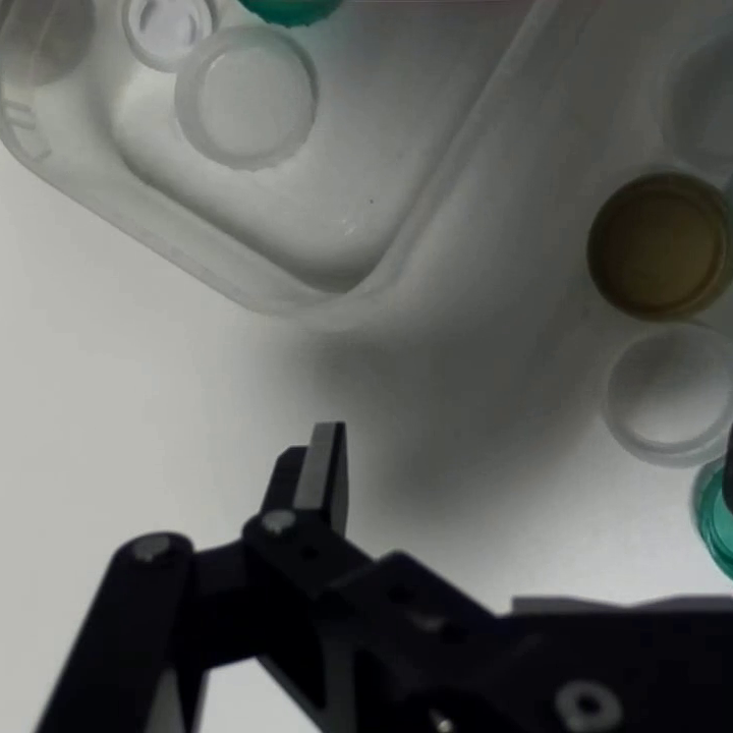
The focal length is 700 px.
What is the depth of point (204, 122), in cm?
21.2
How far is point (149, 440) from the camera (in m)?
0.23
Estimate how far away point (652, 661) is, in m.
0.08
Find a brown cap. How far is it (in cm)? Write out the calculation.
Position in the image: (662, 245)
Edges: (658, 172), (663, 321)
Apparent size = sqrt((663 - 658)^2 + (321 - 172)^2) = 149 px
Real size: about 4.1 cm
Depth = focal length * real size / apparent size = 700 * 4.1 / 149 = 19.3 cm
